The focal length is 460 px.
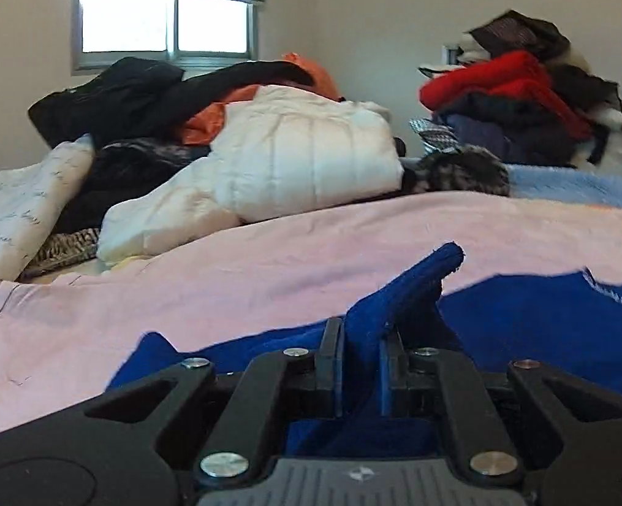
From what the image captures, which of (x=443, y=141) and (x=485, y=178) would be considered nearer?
(x=485, y=178)

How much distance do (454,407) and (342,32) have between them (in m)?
2.859

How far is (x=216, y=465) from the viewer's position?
0.206 ft

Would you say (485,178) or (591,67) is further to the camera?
(591,67)

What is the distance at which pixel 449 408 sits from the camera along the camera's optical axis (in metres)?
0.076

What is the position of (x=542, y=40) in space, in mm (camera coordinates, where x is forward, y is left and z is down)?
(1534, -920, -853)

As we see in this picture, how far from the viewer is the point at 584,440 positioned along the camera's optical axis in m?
0.059

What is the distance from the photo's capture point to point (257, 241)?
0.538 meters

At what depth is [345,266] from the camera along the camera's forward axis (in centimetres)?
42.2

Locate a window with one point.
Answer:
[163, 27]

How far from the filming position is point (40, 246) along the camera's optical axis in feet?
1.914

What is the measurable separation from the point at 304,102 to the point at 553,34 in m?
1.372

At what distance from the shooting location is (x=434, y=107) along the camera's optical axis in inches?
72.40

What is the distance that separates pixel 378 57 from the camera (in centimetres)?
249.0

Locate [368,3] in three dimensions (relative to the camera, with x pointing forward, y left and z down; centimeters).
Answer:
(241.3, -31.5, -147.0)

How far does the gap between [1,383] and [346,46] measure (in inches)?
107.16

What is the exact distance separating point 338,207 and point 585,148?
145.2cm

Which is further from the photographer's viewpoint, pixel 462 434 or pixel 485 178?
pixel 485 178
